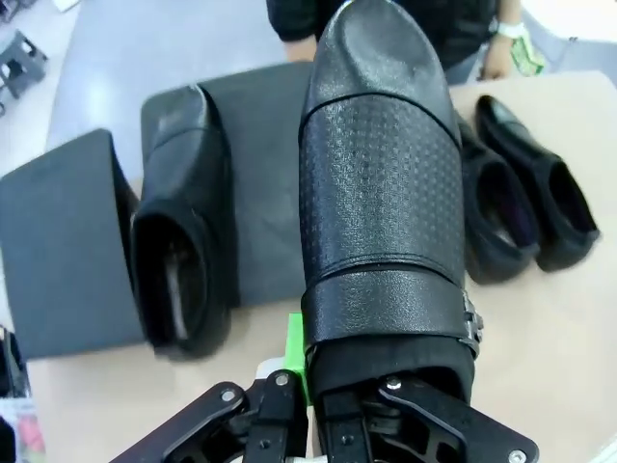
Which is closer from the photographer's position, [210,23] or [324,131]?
[324,131]

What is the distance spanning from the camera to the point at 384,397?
9.0 centimetres

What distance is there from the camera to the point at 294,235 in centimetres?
34.4

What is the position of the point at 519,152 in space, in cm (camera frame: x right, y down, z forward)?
(26.4, -10.7, 37.9)

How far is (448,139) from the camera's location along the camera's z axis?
140 mm

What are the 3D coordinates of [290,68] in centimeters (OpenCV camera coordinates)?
(-2.2, -19.2, 36.5)

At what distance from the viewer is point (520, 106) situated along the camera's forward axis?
0.476 metres

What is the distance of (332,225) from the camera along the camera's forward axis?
0.125 metres

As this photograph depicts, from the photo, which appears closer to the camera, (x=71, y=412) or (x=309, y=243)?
(x=309, y=243)

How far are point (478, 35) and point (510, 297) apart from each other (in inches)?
18.02

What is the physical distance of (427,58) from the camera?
0.148 m

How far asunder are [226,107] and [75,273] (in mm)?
255

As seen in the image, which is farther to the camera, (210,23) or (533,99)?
(210,23)

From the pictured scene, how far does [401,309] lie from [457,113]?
1.500 ft

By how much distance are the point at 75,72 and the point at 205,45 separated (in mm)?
1015

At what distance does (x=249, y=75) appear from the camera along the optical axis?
368 millimetres

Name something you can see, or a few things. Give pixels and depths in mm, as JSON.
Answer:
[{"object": "high-cut shoe", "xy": [381, 183], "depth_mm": 124}, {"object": "stand", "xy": [261, 193], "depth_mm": 349}]

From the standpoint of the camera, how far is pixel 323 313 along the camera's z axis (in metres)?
0.113
